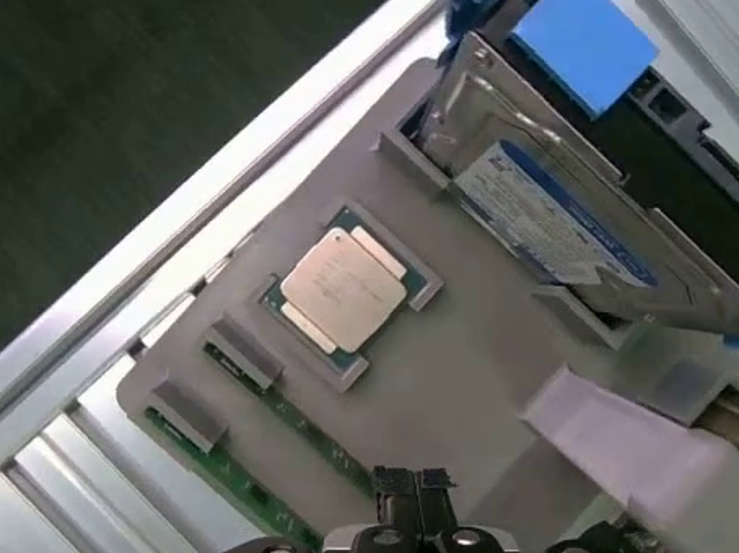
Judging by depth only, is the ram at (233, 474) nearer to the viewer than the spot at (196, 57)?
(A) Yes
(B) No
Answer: (A)
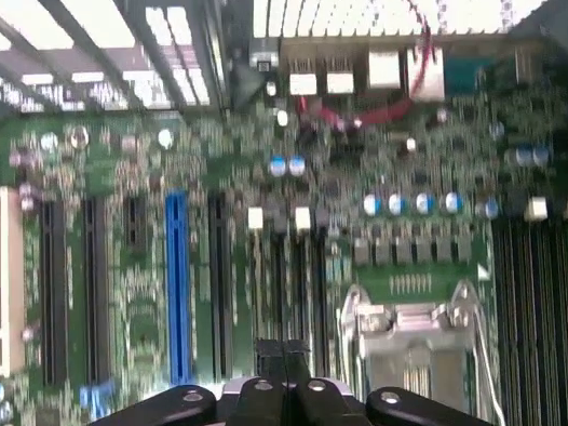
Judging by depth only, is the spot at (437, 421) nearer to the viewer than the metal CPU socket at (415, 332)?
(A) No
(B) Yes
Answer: (B)
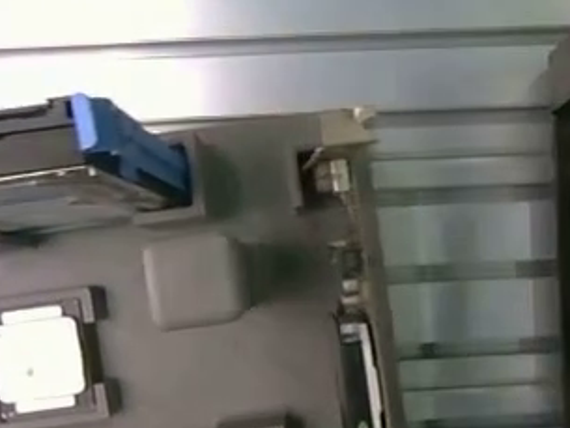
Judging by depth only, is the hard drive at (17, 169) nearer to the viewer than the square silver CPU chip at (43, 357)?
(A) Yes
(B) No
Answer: (A)
